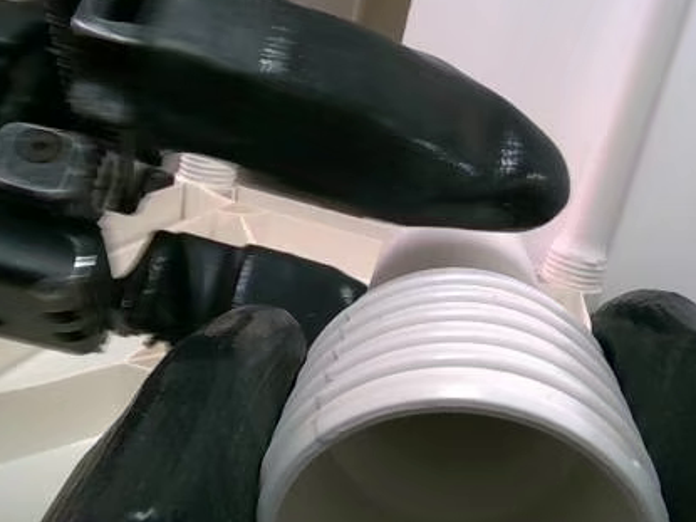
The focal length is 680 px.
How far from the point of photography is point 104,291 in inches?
3.92

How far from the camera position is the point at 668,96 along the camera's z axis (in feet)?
1.484

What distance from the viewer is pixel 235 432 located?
6.7 centimetres

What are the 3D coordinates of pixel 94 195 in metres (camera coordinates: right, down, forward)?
(-0.034, -0.009, 0.094)

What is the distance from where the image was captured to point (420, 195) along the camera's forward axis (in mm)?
80

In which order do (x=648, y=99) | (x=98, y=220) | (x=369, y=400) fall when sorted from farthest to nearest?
(x=648, y=99)
(x=98, y=220)
(x=369, y=400)

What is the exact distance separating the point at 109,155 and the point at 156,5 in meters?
0.025

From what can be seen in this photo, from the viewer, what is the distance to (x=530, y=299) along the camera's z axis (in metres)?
0.084

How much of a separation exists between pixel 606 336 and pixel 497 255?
0.097ft

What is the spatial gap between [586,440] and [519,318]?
19 millimetres

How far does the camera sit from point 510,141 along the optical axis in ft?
0.273

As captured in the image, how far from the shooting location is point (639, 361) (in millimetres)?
76

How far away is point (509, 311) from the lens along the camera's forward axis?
0.081 metres

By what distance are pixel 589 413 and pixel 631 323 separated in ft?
0.068

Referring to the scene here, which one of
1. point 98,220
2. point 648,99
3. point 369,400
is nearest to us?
point 369,400

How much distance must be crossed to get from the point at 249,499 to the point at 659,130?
1.526 feet

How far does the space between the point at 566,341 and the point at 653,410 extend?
1.2cm

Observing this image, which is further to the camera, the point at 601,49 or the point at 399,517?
the point at 601,49

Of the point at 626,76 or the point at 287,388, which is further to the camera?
the point at 626,76

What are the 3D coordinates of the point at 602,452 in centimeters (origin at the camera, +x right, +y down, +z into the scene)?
(2.4, 1.8, 6.3)

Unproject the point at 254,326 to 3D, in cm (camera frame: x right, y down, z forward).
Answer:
(-1.1, 0.8, 8.4)

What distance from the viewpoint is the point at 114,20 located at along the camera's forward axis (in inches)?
3.14
